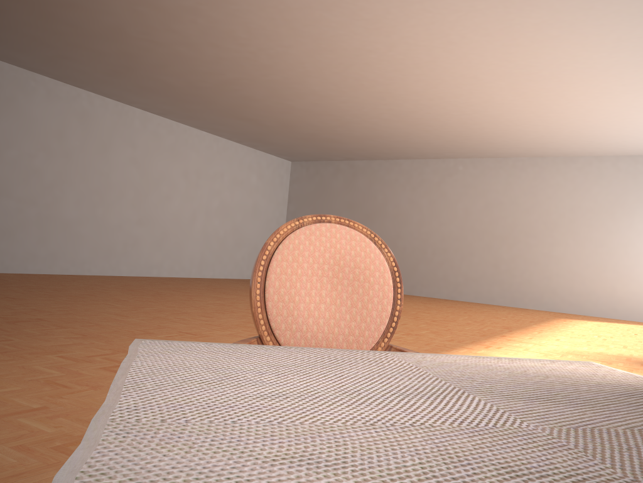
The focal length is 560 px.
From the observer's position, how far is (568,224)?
14200 millimetres

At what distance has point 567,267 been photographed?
1416 centimetres

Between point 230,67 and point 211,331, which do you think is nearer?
point 211,331

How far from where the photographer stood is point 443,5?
6.74 metres

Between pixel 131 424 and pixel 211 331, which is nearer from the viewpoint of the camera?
pixel 131 424

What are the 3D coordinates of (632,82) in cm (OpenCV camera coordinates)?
(487, -259, 873)

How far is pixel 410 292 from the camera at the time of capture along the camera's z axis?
53.5 feet

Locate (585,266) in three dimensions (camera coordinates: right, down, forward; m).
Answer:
(6.61, 0.47, 13.94)

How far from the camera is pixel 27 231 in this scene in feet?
36.6

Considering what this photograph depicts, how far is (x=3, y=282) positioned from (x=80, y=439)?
25.3 feet

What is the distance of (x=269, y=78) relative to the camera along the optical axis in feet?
33.3

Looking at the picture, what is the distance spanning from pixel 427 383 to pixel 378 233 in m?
16.4

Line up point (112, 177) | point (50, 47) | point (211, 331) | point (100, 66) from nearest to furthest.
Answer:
point (211, 331)
point (50, 47)
point (100, 66)
point (112, 177)

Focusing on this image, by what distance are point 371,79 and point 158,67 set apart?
3.85m

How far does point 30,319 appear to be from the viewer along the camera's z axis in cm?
532

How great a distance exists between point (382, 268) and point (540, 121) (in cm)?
1112

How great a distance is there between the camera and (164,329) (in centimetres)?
544

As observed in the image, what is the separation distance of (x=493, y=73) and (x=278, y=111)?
5.07 meters

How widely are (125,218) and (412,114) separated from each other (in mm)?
7041

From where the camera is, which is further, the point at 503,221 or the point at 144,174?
the point at 503,221

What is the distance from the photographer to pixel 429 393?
618 mm

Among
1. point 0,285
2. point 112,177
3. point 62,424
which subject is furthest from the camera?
point 112,177

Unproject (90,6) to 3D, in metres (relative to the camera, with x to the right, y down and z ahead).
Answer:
(-3.19, -3.33, 7.69)
